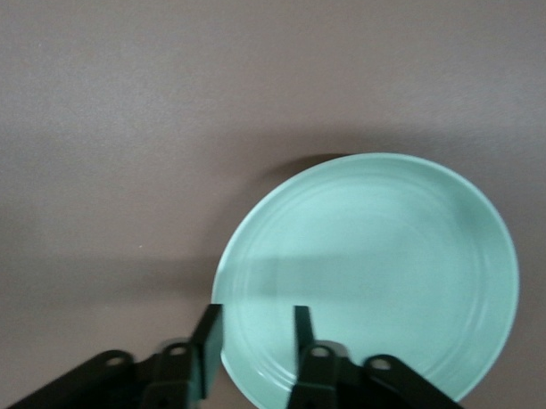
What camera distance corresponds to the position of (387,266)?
9.35 inches

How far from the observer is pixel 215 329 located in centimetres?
14.9

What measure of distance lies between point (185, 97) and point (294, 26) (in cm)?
7.9

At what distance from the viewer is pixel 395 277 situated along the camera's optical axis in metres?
0.239

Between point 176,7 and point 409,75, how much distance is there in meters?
0.148

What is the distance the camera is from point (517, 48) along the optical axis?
0.713 ft

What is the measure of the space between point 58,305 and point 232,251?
132 mm

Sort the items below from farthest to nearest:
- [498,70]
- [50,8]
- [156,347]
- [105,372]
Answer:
[156,347]
[498,70]
[50,8]
[105,372]

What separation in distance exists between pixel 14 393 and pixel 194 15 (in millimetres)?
286

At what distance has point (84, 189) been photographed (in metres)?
0.221

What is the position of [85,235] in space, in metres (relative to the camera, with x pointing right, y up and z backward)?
(-0.123, -0.020, -0.227)

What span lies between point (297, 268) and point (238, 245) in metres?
0.048

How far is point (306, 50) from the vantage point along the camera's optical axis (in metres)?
0.211

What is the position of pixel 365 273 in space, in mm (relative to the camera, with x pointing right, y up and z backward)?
(64, -48, -238)

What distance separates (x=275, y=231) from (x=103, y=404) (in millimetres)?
140

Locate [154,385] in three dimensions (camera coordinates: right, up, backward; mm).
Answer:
(-32, -49, -92)

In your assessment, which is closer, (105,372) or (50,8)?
(105,372)

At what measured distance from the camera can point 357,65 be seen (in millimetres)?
215

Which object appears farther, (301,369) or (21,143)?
(21,143)

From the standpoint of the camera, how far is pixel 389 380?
101 millimetres

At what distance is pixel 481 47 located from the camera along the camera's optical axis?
21.6 centimetres

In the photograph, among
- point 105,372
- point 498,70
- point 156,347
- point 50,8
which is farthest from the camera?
point 156,347

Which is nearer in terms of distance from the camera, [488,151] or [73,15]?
[73,15]
